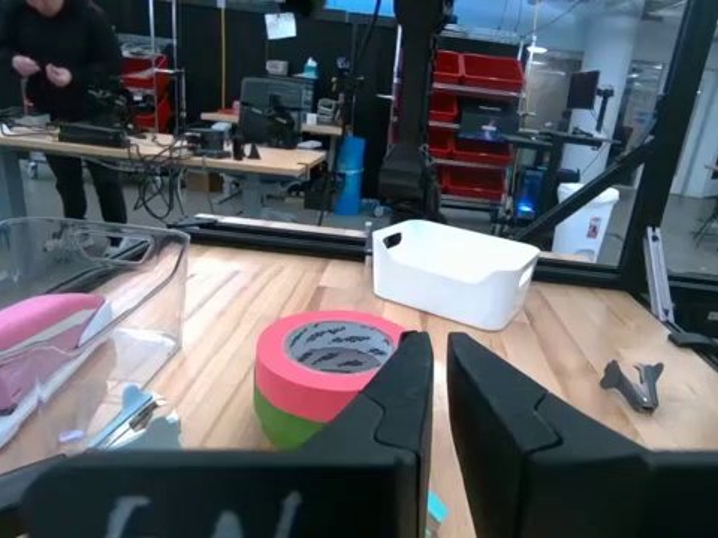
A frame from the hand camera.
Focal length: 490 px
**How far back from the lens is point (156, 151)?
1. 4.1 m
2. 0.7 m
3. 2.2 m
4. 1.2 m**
3

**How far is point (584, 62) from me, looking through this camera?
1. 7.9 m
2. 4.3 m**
2

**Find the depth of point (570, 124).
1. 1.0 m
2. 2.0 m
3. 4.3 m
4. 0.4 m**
3

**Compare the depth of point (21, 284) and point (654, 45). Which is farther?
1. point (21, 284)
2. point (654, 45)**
2

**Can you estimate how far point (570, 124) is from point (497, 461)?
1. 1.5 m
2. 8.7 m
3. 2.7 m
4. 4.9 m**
4

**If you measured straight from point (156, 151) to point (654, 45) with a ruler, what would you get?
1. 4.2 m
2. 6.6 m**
1

